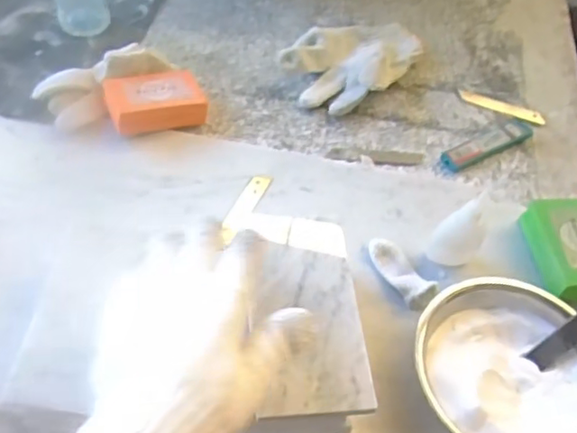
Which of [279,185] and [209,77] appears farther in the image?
[209,77]

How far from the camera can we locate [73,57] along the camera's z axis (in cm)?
68.7

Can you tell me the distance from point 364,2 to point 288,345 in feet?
1.875

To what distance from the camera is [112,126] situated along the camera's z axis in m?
0.615

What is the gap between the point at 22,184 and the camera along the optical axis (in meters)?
0.574

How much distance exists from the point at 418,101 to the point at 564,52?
8.43 inches

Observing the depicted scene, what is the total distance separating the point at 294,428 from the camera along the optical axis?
45.1cm

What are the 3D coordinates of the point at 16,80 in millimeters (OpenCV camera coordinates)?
(-290, -145, 650)

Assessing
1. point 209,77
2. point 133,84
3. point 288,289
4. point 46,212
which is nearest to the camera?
point 288,289

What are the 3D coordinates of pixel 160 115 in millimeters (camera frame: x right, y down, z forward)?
(-128, -100, 607)

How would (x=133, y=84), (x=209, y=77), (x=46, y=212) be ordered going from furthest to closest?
1. (x=209, y=77)
2. (x=133, y=84)
3. (x=46, y=212)

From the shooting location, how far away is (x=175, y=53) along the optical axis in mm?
707

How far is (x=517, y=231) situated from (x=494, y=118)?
154 mm

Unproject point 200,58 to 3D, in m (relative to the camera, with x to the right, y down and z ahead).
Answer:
(-0.102, -0.183, 0.706)

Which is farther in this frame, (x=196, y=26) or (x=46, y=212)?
(x=196, y=26)

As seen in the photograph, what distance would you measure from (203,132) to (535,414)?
40.4 centimetres

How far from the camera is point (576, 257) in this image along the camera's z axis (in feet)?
1.750

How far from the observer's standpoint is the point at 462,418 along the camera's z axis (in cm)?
43.7

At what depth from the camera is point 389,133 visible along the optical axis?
661mm

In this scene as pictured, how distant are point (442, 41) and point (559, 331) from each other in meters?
0.407

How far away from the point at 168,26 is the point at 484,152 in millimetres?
397

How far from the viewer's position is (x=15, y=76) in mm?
653
